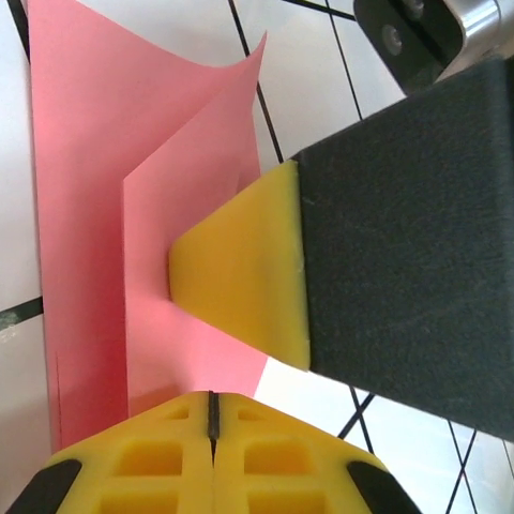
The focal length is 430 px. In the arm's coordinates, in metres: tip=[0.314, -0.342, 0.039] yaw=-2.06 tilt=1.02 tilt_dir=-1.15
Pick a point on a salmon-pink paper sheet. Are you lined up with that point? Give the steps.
Salmon-pink paper sheet: pixel (122, 107)
Going straight down, the gripper lands at: (214, 413)
Error right in the picture: about -0.012 m
Error up in the picture: about 0.086 m
Picture right, in the arm's axes = (cos(yaw), sin(yaw)) = (cos(-2.06), sin(-2.06)) = (-0.470, -0.883)
Picture up, in the arm's axes = (-sin(yaw), cos(yaw)) = (0.883, -0.470)
Move = error right * picture right + error up * picture up = -0.012 * (-0.470, -0.883) + 0.086 * (0.883, -0.470) = (0.082, -0.030) m
Target = tip + move = (0.314, -0.342) + (0.082, -0.030) = (0.396, -0.372) m
Length of the move = sqrt(0.082^2 + (-0.030)^2) = 0.087 m
Lined up (within 0.02 m)? 0.087 >= 0.02, so no
